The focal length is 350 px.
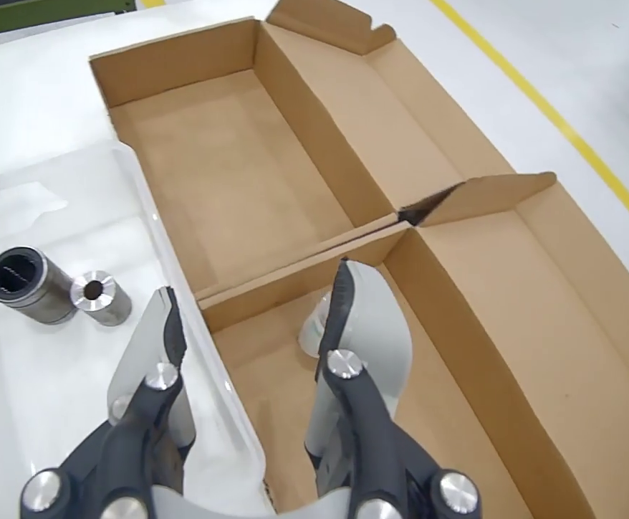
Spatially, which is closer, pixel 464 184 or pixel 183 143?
pixel 464 184

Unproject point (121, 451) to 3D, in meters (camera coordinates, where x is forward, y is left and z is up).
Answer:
(0.061, 0.039, -0.039)

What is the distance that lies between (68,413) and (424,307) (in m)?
0.349

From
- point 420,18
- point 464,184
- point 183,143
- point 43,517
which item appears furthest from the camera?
point 420,18

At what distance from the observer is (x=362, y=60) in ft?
1.787

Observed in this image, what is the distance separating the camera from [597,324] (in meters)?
0.402

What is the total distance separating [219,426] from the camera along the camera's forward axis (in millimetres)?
286

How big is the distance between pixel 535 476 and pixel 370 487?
32.6cm

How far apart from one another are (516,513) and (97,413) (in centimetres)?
38.9

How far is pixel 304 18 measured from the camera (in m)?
0.459

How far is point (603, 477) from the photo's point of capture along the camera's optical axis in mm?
274

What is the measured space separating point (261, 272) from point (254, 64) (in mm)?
339

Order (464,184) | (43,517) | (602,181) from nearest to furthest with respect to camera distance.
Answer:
1. (43,517)
2. (464,184)
3. (602,181)

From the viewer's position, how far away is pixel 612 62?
190.1cm

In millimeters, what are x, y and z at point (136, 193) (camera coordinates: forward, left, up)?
(326, 178, 68)

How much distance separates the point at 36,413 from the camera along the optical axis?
0.846ft

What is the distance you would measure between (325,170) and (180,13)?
1.184 feet

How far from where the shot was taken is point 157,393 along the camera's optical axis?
77 millimetres

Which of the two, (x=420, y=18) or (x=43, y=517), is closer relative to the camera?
(x=43, y=517)

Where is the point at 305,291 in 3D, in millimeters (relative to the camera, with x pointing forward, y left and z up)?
(341, 10, -31)

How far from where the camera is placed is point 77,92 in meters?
0.419

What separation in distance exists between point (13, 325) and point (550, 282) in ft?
1.838
